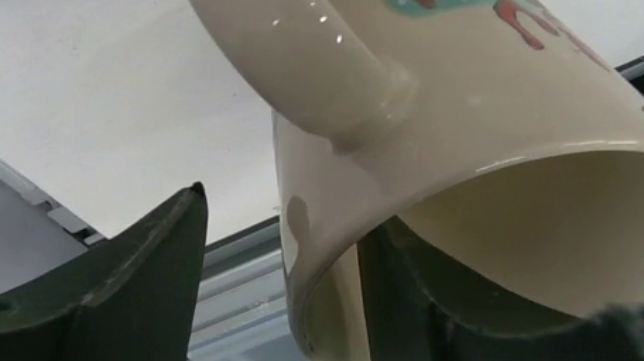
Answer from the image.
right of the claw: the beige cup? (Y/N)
Y
